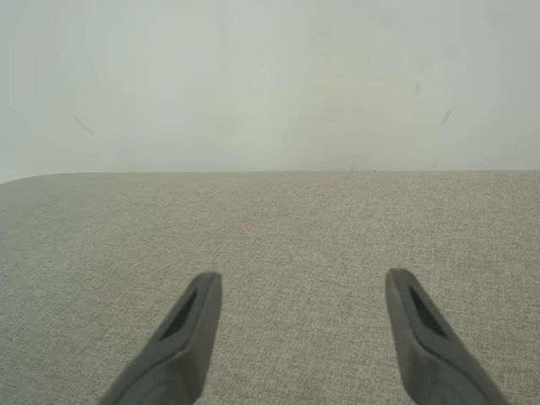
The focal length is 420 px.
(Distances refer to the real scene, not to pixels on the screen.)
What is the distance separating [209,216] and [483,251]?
19.8 cm

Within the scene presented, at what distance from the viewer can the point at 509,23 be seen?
1.319 feet

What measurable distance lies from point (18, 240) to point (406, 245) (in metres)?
0.310

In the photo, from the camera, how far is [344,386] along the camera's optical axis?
0.524 ft

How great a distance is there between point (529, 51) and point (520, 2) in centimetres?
4.5

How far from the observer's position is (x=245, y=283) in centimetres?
23.6

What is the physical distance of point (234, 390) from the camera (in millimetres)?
172

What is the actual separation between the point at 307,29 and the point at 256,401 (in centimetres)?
43.2

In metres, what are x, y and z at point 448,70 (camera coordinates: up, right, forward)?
(0.139, 0.188, 0.443)

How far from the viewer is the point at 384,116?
493mm

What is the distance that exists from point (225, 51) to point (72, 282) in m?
0.367

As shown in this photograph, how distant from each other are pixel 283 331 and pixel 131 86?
1.746 feet

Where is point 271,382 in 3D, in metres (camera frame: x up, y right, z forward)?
(-0.077, 0.000, 0.170)

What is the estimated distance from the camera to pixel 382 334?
0.179 meters

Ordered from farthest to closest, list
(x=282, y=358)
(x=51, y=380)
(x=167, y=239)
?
(x=167, y=239)
(x=51, y=380)
(x=282, y=358)

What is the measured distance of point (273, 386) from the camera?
16.8 cm

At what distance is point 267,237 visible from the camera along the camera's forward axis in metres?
0.278

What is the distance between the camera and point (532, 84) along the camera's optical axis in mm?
411

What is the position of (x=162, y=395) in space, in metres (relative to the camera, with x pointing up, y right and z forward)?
(-0.034, -0.019, 0.072)

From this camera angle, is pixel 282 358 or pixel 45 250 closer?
pixel 282 358

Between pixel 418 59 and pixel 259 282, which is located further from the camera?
pixel 418 59

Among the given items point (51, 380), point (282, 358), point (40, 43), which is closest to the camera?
point (282, 358)

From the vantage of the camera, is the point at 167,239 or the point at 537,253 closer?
the point at 537,253
